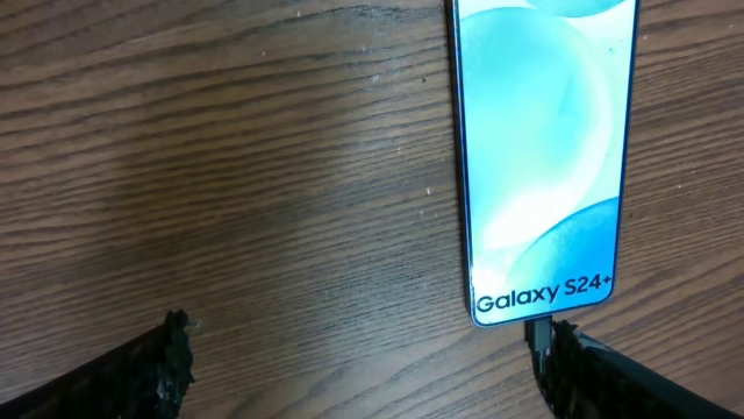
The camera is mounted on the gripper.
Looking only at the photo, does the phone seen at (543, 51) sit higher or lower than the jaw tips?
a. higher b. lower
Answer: a.
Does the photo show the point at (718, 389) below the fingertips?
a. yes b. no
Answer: a.
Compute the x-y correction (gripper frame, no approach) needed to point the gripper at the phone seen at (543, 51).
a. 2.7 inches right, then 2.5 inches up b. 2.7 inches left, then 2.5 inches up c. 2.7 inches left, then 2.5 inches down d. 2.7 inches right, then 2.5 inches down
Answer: a.
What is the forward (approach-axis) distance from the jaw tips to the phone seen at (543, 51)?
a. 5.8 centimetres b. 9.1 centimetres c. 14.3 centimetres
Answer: b.
